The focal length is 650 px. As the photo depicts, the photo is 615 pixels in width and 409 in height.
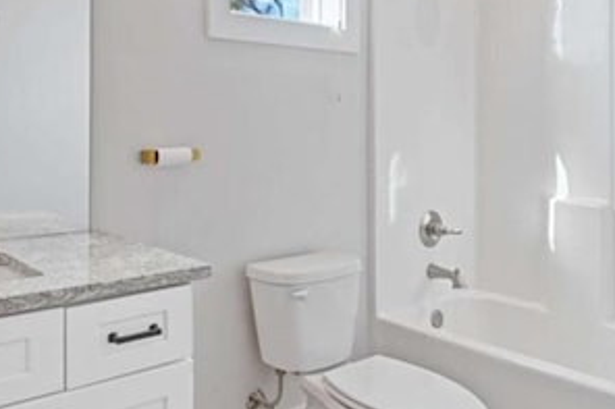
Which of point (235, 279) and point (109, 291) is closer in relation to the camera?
point (109, 291)

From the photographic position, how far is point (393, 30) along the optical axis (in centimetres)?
263

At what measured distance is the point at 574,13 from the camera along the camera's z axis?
271 centimetres

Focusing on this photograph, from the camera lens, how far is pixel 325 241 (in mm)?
2483

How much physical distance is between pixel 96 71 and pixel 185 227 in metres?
0.57

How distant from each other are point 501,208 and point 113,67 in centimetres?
190

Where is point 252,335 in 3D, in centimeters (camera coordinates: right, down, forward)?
(-20, 43, 226)

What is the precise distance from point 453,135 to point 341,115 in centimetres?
70

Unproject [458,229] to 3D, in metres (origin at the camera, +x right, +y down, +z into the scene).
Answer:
(0.64, 0.09, 3.02)

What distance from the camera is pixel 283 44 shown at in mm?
2233

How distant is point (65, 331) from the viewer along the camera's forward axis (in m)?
1.19

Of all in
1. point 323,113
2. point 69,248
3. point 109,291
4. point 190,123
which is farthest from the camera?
point 323,113

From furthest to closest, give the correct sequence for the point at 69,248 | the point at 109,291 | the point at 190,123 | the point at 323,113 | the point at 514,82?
the point at 514,82 → the point at 323,113 → the point at 190,123 → the point at 69,248 → the point at 109,291

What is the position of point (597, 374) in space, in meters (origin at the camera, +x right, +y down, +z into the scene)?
(1.05, 0.61, 2.70)

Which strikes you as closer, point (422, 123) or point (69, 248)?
point (69, 248)

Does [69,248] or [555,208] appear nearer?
[69,248]

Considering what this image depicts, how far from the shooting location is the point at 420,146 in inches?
111

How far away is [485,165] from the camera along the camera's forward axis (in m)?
3.06

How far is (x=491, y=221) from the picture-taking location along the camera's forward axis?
10.0 feet

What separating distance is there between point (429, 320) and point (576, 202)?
0.75 metres

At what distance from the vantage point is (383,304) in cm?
271

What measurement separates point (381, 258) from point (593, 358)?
850 mm

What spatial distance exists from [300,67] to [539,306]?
143cm
